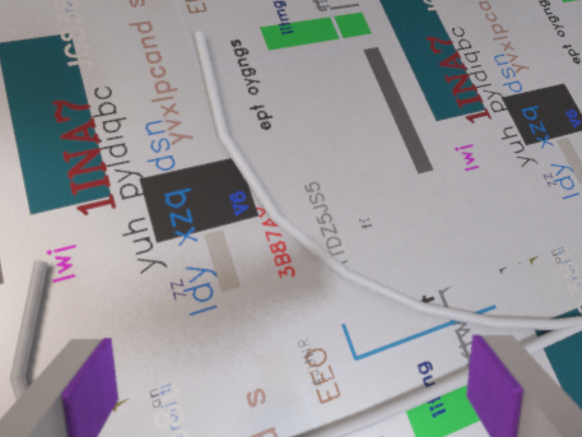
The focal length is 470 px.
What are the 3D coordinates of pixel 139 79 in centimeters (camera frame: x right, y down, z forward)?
(-6.2, -5.7, 19.5)

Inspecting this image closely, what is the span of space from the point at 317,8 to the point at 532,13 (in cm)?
11.9

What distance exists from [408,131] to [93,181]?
0.13 meters

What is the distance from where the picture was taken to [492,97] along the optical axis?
0.23 m

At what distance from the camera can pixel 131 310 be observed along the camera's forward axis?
0.539 ft

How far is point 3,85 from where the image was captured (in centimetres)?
18.3

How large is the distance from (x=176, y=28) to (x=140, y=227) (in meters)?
0.09

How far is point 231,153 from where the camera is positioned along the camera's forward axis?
18.8 cm

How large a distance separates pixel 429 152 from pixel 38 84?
0.537ft

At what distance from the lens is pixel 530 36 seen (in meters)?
0.24

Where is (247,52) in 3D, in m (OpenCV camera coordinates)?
(-0.019, -0.073, 0.209)

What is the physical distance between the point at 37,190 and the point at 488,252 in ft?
0.58

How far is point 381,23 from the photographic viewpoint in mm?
229

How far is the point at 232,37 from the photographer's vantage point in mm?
210

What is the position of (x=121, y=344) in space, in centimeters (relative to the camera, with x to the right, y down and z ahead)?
(-5.7, 4.3, 16.0)

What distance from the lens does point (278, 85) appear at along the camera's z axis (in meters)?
0.21

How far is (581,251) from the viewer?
8.15 inches

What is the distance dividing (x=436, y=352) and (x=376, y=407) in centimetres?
3.2
